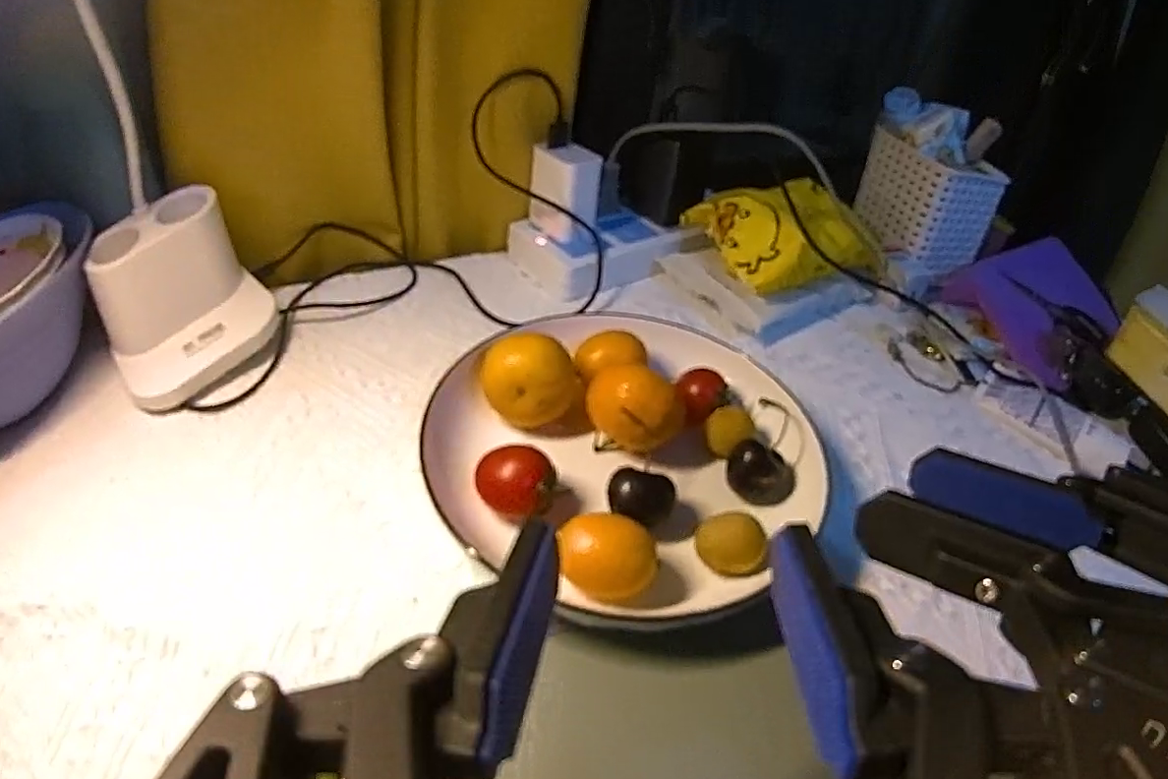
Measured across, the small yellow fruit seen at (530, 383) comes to 42 mm.
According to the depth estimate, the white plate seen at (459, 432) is 253 mm from the camera.
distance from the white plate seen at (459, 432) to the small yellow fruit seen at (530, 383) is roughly 38 mm
